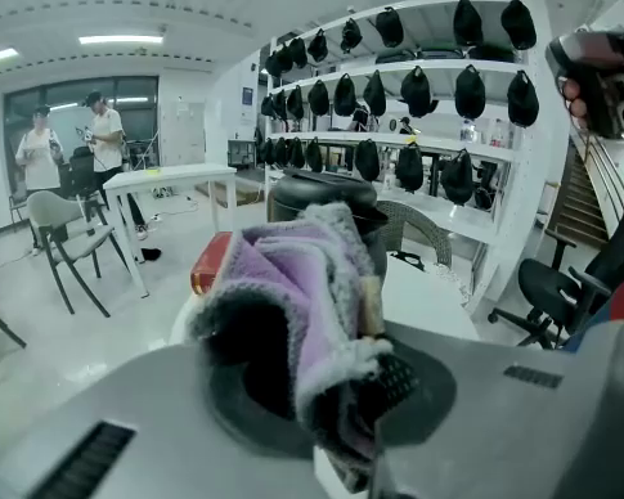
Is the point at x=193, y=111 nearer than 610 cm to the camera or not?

Yes.

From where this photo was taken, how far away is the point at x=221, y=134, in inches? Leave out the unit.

146

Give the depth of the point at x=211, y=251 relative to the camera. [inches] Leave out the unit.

14

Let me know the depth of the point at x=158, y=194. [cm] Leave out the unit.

321

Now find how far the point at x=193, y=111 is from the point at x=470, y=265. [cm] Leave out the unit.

505

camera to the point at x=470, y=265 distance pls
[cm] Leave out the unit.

132

